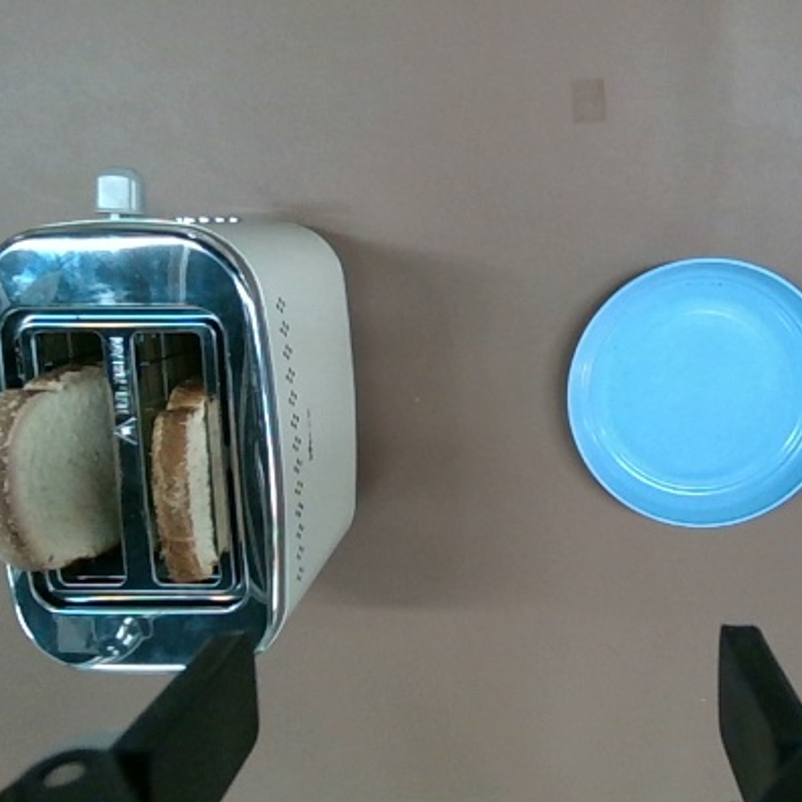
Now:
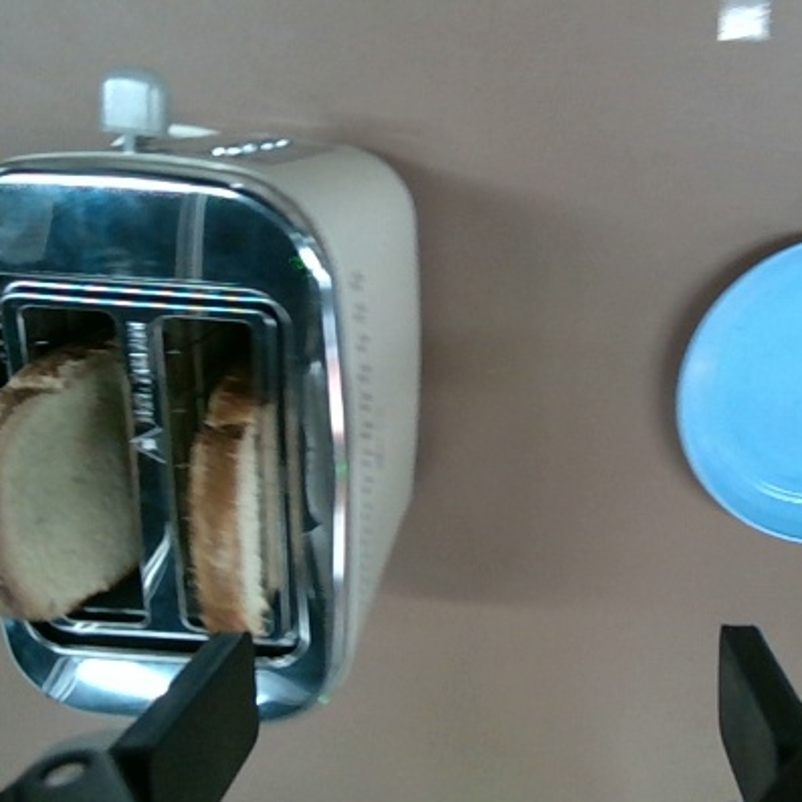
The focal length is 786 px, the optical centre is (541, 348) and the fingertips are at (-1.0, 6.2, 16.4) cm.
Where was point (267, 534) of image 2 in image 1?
[214, 497]
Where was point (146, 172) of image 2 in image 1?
[125, 230]
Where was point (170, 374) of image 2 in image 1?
[143, 379]
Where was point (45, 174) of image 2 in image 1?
[53, 237]
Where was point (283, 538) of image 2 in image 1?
[228, 502]
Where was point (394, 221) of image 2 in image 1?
[322, 272]
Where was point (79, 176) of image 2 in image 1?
[77, 236]
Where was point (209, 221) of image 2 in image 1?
[167, 260]
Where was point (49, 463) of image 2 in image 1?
[51, 445]
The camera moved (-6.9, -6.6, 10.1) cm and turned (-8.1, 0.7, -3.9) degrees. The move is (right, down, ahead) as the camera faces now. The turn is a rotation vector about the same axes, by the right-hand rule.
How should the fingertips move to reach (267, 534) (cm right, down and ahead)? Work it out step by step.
Same point in image 1: (214, 497)
Lens distortion: small
Corrected for the turn = (214, 497) rotated by (8.1, -0.7, 3.9) degrees = (202, 362)
Shift in y = 362 - 534 = -172 px
Pixels from centre = 362 - 348 = 14 px
Depth = (focal length * move down - pixels from centre * move ahead) / shift = (786 * (-6.6) - 14 * 10.1) / (-172) = (-5187.6 - 141.4) / (-172) = -5329 / (-172) = 31.0 cm
Right of the camera = (x - centre x) * depth / focal length = (267 - 541) * 31.0 / 786 = -10.8 cm
Down from the camera = (y - centre y) * depth / focal length = (534 - 348) * 31.0 / 786 = 7.3 cm
From the fingertips = (right, down, depth) - fingertips = (-10.8, 7.3, 31.0) - (-1.0, 6.2, 16.4) = (-9.8, 1.1, 14.6) cm
Would closing now pinch that exact spot? no
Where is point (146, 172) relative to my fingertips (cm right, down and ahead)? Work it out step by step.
Same point in image 1: (125, 230)
Lens distortion: small
Corrected for the turn = (125, 230) rotated by (8.1, -0.7, 3.9) degrees = (111, 82)
Shift in y = 82 - 172 = -90 px
Pixels from centre = 82 - 348 = -266 px
Depth = (focal length * move down - pixels from centre * move ahead) / shift = (786 * (-6.6) - (-266) * 10.1) / (-90) = (-5187.6 - (-2686.6)) / (-90) = -2501 / (-90) = 27.8 cm
Right of the camera = (x - centre x) * depth / focal length = (146 - 541) * 27.8 / 786 = -14.0 cm
Down from the camera = (y - centre y) * depth / focal length = (172 - 348) * 27.8 / 786 = -6.2 cm
From the fingertips = (right, down, depth) - fingertips = (-14.0, -6.2, 27.8) - (-1.0, 6.2, 16.4) = (-13.0, -12.4, 11.4) cm
Would closing now pinch that exact spot? no
